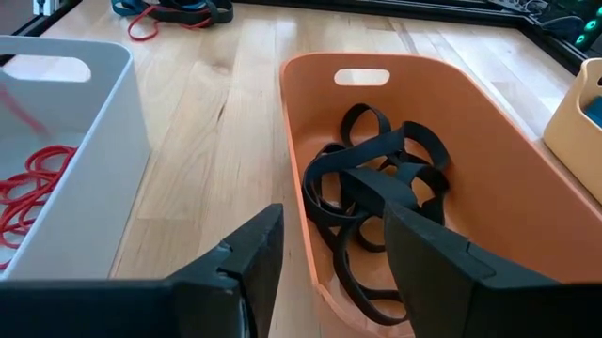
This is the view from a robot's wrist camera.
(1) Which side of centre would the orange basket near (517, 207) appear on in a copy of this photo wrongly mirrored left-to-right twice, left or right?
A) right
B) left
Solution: A)
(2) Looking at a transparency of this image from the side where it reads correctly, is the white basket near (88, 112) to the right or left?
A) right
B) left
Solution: B)
